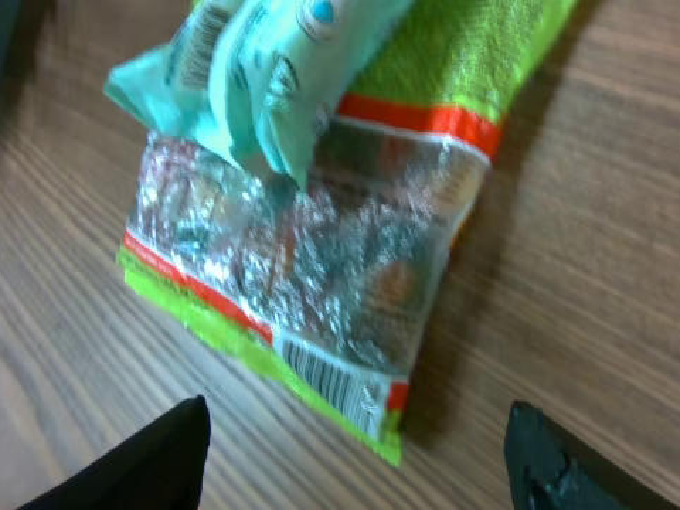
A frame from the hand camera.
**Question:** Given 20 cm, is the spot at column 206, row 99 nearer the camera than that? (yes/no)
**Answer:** yes

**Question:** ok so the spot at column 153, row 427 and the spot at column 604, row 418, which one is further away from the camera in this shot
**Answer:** the spot at column 604, row 418

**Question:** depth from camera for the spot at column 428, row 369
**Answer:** 14.2 cm

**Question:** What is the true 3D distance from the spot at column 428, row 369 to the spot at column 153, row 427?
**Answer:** 8.7 cm

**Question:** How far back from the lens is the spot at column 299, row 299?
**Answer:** 13.2 cm

